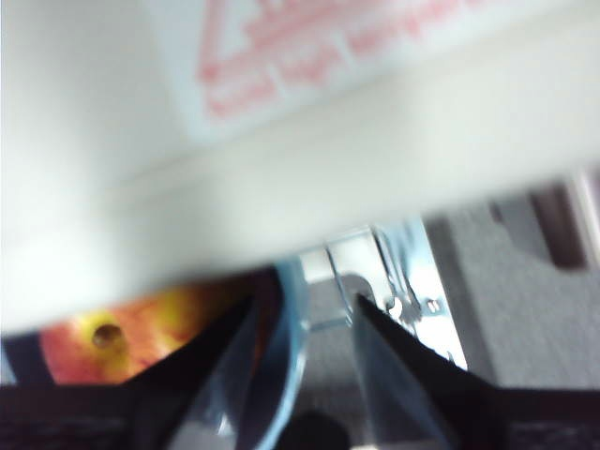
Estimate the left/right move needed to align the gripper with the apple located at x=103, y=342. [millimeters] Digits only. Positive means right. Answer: -61
